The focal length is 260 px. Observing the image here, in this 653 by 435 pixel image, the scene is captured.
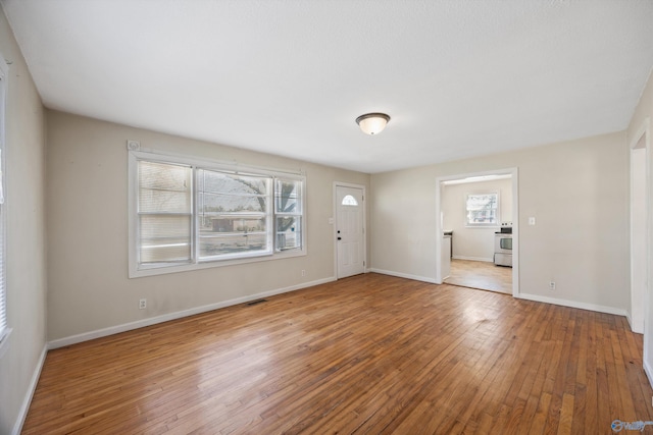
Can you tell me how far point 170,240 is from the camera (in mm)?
3594

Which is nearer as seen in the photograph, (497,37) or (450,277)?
(497,37)

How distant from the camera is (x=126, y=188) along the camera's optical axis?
3.21 meters

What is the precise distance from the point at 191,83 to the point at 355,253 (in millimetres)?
4914

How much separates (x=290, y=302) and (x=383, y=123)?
305 centimetres

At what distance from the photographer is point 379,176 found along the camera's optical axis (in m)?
6.55

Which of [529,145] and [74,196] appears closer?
[74,196]

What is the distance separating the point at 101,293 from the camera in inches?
120

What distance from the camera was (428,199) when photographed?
557cm

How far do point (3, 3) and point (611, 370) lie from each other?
504cm

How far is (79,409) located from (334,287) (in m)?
3.83

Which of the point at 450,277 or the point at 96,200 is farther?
the point at 450,277

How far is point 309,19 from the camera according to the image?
1.55 metres

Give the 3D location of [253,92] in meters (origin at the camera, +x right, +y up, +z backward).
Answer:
(-0.67, 1.16, -2.42)

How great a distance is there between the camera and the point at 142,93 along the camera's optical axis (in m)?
2.43

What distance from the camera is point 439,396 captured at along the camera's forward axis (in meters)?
1.99

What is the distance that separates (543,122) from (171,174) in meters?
4.84

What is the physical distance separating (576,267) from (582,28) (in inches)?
144

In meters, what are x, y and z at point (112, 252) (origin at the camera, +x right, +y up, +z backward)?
(-2.55, -0.41, -3.12)

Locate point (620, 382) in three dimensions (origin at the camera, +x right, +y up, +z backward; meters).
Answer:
(2.40, -1.35, -2.13)

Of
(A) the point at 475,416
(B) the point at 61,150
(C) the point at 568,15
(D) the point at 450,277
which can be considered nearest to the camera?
(C) the point at 568,15

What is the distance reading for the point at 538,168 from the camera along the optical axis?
13.8 ft

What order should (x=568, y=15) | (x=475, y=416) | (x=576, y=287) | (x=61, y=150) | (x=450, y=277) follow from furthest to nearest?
(x=450, y=277), (x=576, y=287), (x=61, y=150), (x=475, y=416), (x=568, y=15)
